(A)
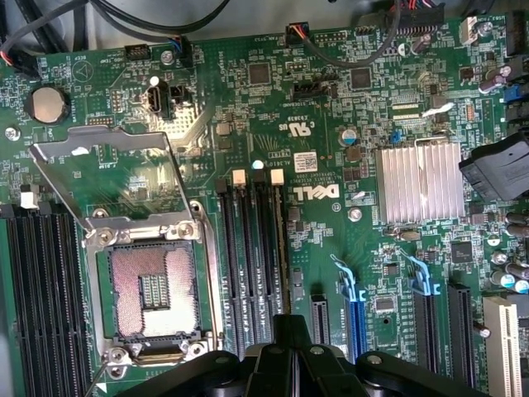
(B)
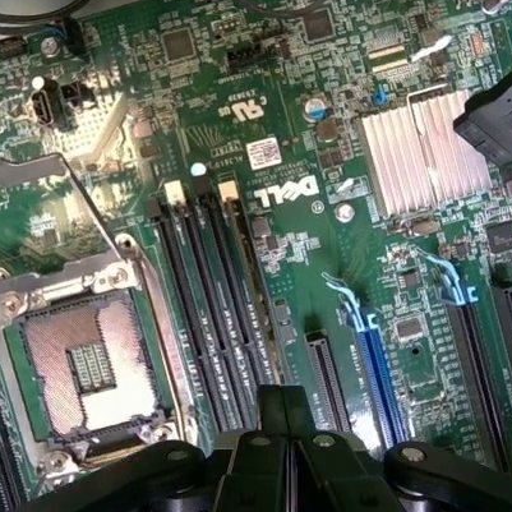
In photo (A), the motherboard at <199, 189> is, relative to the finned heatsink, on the left.
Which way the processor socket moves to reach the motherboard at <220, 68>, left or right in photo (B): right.
